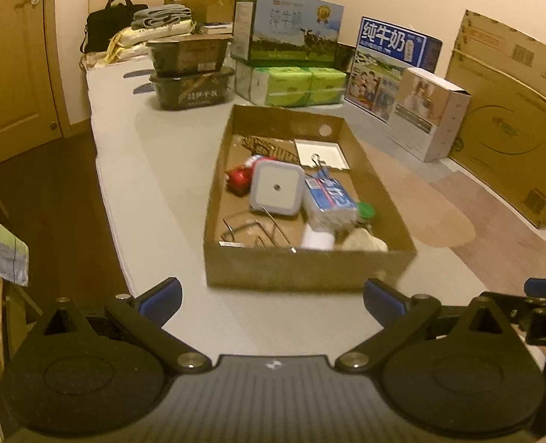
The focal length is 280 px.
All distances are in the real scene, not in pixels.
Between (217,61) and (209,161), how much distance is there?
29.9cm

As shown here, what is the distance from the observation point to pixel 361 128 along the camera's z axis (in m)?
0.624

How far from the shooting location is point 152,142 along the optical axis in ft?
1.532

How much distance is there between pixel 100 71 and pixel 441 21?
151.0 centimetres

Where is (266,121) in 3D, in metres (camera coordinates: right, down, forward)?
(-0.012, -0.184, 0.486)

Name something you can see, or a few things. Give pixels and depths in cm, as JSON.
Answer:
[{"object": "white flat box", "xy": [321, 154], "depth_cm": 48.5}, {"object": "white square night light", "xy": [276, 188], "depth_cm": 34.0}, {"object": "blue tissue pack", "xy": [330, 199], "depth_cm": 32.0}, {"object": "green cap", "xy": [366, 210], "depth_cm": 34.0}, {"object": "cardboard tray", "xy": [311, 271], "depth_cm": 25.8}]

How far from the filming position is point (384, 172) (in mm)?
485

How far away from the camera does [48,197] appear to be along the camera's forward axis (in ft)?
3.245

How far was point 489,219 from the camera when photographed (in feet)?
1.404

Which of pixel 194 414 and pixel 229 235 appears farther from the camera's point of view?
pixel 229 235

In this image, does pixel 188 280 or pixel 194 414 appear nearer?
pixel 194 414

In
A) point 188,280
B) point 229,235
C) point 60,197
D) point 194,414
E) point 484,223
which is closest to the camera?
point 194,414

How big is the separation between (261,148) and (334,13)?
1.563 feet

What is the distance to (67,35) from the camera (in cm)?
93.2

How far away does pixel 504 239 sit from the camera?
390 millimetres

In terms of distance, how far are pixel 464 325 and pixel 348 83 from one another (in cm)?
82.0

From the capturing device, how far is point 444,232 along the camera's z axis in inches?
15.03

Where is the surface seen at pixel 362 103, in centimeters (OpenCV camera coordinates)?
(25.9, -34.0, 72.5)
